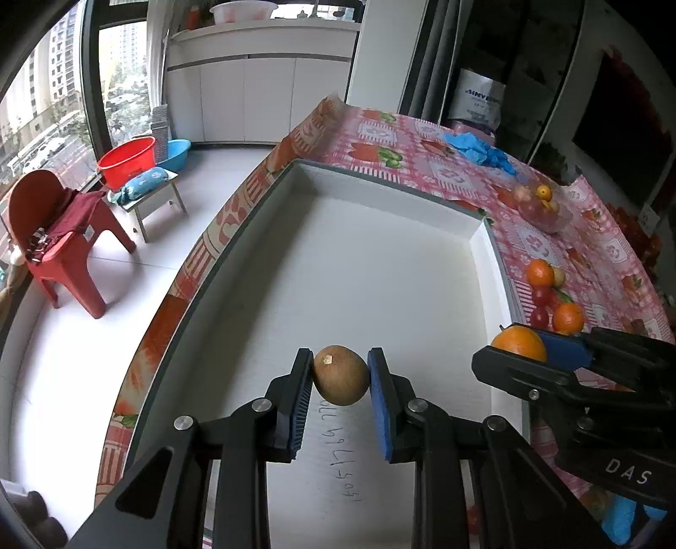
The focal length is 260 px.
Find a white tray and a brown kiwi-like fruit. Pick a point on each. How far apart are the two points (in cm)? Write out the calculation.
White tray: pixel (380, 270), depth: about 21.3 cm
Brown kiwi-like fruit: pixel (341, 375), depth: about 10.4 cm
Gap in the image plane: about 6.0 cm
Depth gap = 21.3 - 10.4 = 10.9 cm
Distance = sqrt(gap in the image plane^2 + depth gap^2) = sqrt(6.0^2 + 10.9^2) = 12.4 cm
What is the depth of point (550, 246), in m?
0.313
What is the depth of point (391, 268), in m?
0.216
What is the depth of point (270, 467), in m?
0.113
